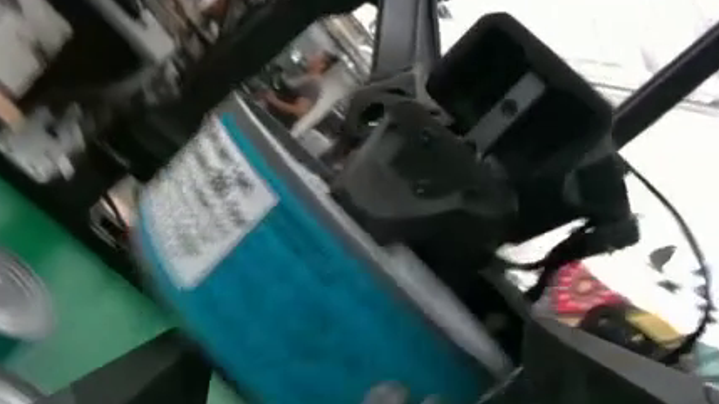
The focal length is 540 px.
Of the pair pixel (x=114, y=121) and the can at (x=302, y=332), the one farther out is pixel (x=114, y=121).
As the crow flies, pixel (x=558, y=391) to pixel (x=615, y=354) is 1.1cm.
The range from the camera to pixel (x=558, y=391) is 9.1cm.
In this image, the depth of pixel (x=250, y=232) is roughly 8.7cm.
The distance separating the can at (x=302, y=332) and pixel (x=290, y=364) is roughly 0.6cm.
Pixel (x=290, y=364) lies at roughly 8.6cm from the camera.
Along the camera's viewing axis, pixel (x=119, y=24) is 78.8cm out.
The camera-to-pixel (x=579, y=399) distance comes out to 8.5cm.
